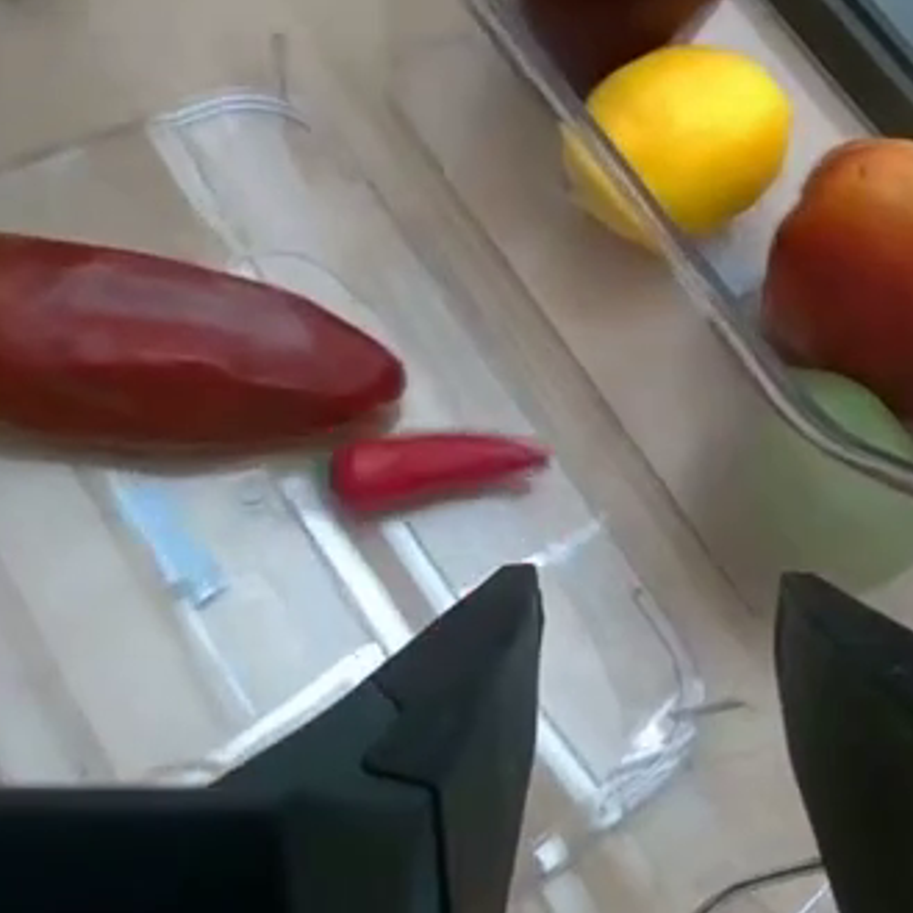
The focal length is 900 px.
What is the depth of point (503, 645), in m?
0.081
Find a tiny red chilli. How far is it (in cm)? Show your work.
Pixel: (406, 470)
Endpoints: (328, 482), (546, 451)
Apparent size = √((546 - 328)² + (482 - 451)²) = 220 px
Real size ≈ 5.8 cm
Depth = focal length · real size / apparent size = 900 · 5.8 / 220 = 23.7 cm
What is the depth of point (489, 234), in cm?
27.0
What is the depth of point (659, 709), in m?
0.230
